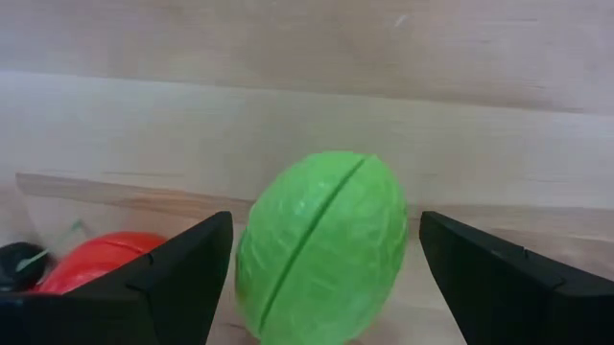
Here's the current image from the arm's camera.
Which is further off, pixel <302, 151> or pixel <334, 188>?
pixel <302, 151>
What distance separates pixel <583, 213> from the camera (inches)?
about 4.2 inches
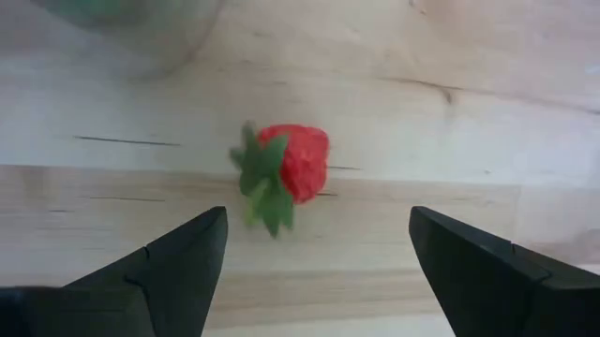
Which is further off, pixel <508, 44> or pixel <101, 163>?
pixel <508, 44>
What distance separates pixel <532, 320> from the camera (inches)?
about 2.5 inches
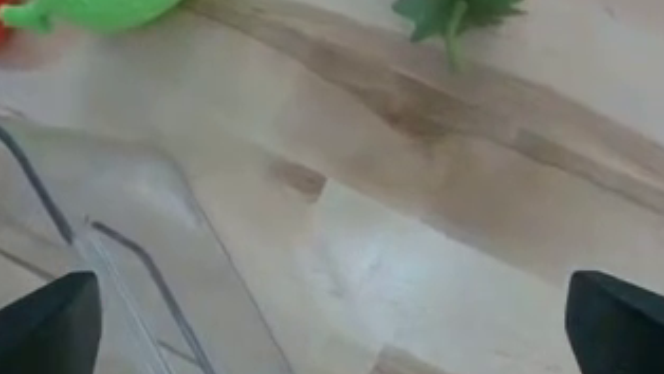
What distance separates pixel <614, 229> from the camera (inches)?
about 9.1 inches
